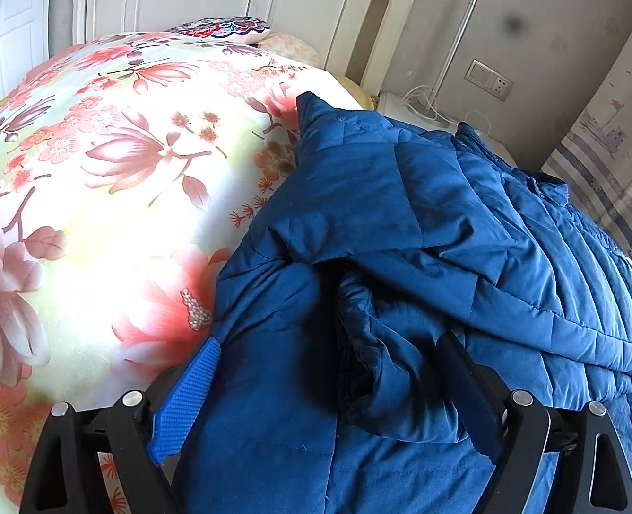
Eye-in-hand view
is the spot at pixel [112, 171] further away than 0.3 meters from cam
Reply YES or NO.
NO

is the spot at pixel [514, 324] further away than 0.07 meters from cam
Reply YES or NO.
YES

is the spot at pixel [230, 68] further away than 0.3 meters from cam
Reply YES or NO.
NO

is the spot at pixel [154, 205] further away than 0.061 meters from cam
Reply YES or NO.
YES

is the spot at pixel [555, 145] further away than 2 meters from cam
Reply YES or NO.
NO

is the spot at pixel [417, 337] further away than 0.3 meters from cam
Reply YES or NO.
NO

